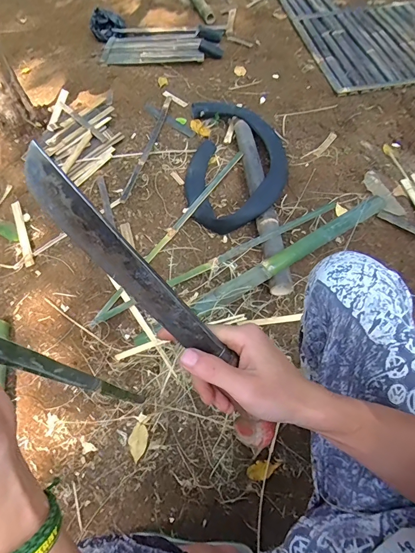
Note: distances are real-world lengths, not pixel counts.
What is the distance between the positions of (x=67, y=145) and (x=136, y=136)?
23.5 centimetres

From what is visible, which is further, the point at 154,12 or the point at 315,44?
the point at 154,12

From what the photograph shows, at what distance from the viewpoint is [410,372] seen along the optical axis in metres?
0.41

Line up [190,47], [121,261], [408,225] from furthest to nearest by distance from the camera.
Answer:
[190,47], [408,225], [121,261]

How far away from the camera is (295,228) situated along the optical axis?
104.4 cm

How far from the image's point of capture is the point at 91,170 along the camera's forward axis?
3.720ft

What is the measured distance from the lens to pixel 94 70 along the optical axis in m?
1.61

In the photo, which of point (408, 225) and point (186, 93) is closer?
point (408, 225)

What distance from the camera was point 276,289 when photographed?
939mm

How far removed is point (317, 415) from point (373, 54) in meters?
1.90

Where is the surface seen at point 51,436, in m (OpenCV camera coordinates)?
(-0.356, 0.364, 0.797)

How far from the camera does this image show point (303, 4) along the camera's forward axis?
6.751 feet

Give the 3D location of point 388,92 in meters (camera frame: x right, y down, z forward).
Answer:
(0.748, -0.760, 1.447)

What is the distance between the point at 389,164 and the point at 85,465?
1.26 meters

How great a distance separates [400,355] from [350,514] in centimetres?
22.9

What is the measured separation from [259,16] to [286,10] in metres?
0.20

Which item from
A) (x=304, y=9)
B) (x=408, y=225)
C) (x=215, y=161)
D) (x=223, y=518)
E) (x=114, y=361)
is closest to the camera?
(x=223, y=518)

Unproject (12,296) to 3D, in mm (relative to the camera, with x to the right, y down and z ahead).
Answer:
(-548, 56, 986)

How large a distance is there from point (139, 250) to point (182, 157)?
0.41 meters

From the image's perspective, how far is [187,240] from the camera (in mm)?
1060

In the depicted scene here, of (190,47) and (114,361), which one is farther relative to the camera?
(190,47)

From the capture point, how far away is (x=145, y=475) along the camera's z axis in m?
0.74

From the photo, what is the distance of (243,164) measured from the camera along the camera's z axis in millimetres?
1222
